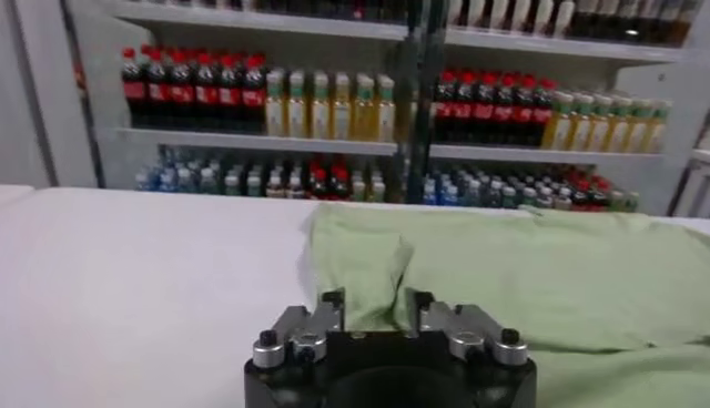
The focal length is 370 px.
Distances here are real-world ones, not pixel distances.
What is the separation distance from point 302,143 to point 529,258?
88.0cm

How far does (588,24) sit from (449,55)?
1.461ft

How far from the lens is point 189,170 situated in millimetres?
1226

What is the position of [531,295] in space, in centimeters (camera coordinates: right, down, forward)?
(16.1, 7.8, 33.2)

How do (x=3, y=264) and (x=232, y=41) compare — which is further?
(x=232, y=41)

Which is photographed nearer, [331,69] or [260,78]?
[260,78]

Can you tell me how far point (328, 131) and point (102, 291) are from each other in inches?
37.23

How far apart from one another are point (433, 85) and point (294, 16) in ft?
1.48

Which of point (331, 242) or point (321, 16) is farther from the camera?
point (321, 16)

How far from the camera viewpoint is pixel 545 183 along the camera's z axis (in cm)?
139.3

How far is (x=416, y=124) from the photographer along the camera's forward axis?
1102 millimetres

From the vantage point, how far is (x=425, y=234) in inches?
17.09

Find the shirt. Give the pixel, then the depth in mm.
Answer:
[499, 265], 378 mm

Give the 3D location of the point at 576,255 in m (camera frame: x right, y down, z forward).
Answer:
(0.254, 0.052, 0.417)

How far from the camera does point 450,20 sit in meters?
1.12

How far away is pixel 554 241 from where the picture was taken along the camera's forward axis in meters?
0.45

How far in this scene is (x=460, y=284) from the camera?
336mm

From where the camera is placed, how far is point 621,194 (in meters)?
1.35
